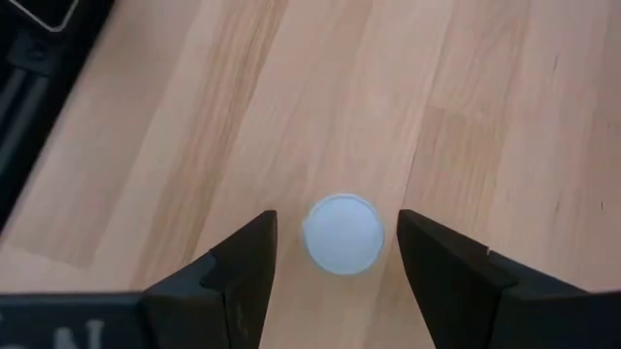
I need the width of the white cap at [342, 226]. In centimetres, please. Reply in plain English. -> My estimate is 2.6 centimeters.
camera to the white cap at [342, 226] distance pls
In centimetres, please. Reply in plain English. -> Roughly 10.0 centimeters.
